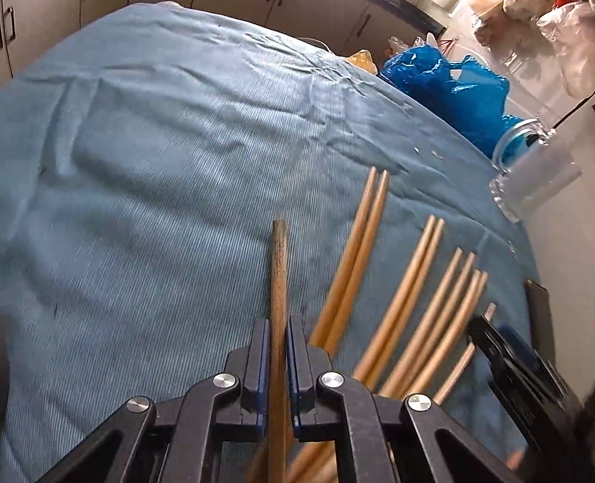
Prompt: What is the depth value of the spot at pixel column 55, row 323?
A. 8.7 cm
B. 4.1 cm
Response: A.

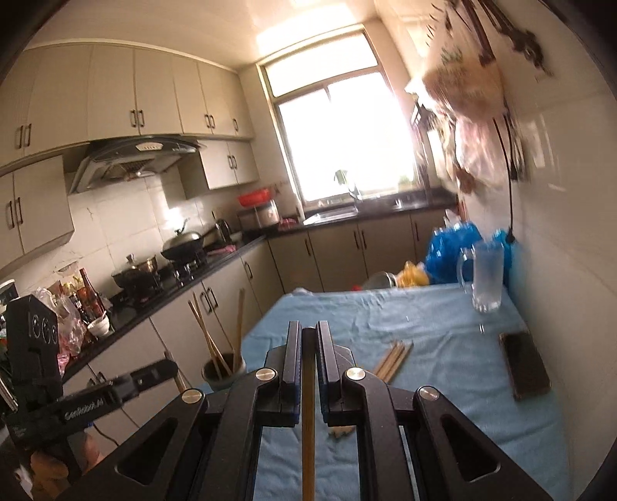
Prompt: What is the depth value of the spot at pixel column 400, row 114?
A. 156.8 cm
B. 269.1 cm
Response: A.

